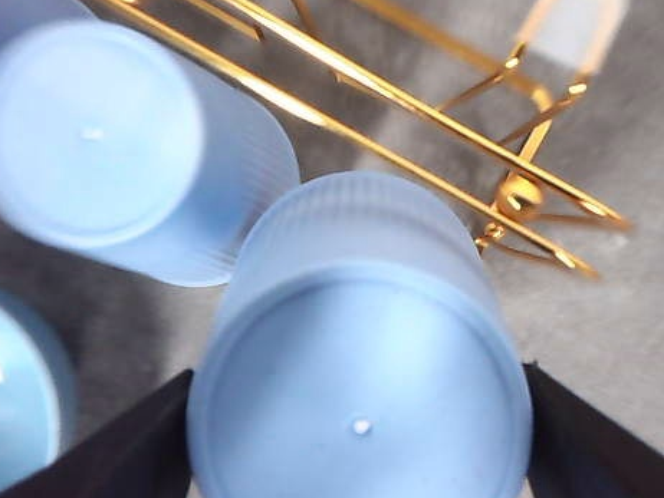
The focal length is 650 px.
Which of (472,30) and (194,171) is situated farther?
(472,30)

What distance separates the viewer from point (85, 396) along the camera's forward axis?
0.32 m

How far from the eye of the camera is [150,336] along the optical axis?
1.031 ft

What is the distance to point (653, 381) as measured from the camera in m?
0.29

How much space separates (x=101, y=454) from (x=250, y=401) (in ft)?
0.08

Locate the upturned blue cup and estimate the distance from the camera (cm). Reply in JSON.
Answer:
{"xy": [360, 431], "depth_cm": 10.5}

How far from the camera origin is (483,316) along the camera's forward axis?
10.1cm

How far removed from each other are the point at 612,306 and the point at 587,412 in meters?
0.21

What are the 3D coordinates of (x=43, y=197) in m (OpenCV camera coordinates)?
(-0.070, -0.013, 0.161)

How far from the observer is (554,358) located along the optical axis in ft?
0.98

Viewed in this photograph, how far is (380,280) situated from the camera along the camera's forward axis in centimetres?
10.1

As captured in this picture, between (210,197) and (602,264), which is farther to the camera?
(602,264)

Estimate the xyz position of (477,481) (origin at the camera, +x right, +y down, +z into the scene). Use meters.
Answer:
(0.023, 0.037, 0.104)

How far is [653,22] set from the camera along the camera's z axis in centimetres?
27.9

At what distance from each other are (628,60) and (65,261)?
27.4cm

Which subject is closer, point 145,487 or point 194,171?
point 145,487

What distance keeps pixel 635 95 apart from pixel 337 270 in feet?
0.78

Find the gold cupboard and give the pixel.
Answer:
[316,50]

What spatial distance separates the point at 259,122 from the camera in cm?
22.1
